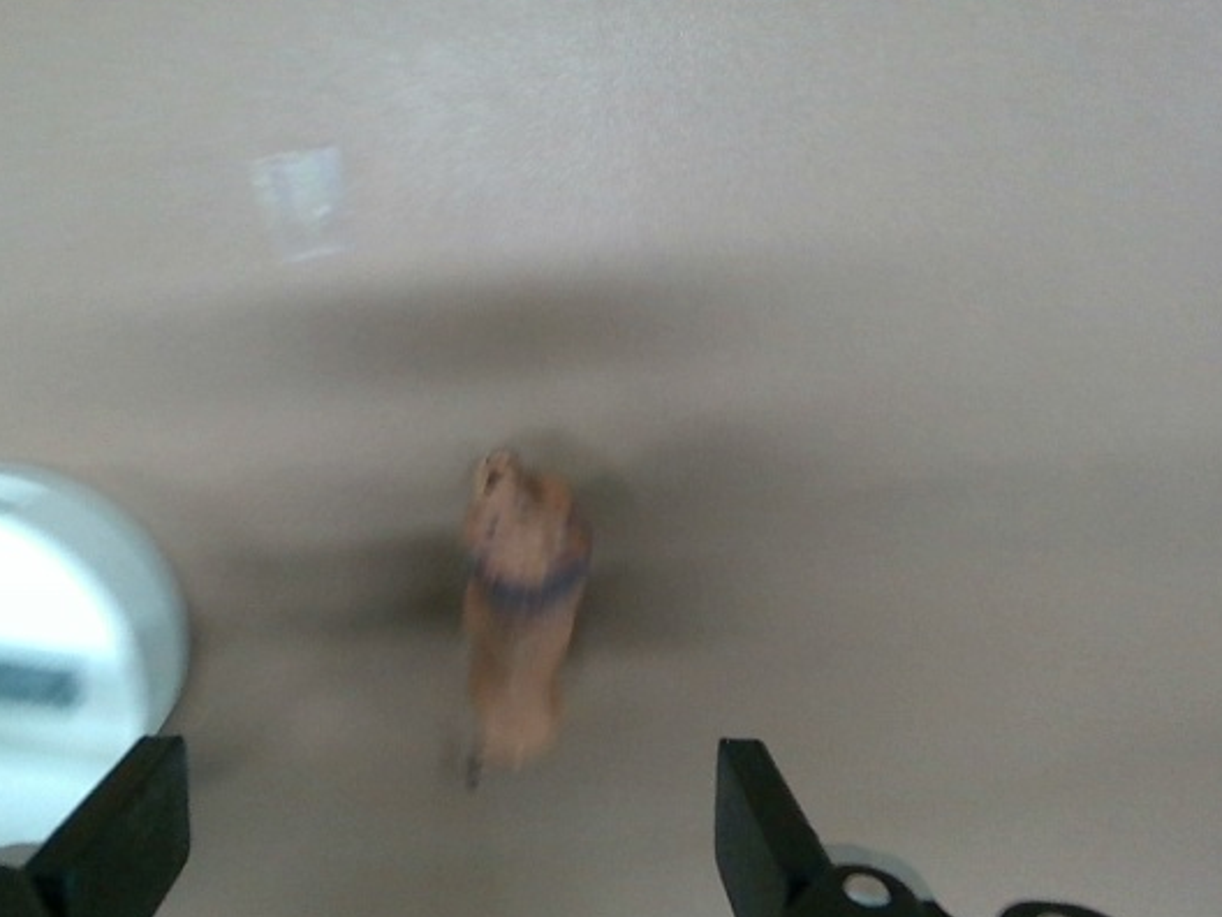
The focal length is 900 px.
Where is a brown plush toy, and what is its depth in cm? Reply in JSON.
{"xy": [528, 538], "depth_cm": 21.2}
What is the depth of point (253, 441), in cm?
28.0
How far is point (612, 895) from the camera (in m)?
0.320
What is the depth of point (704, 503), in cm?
28.5
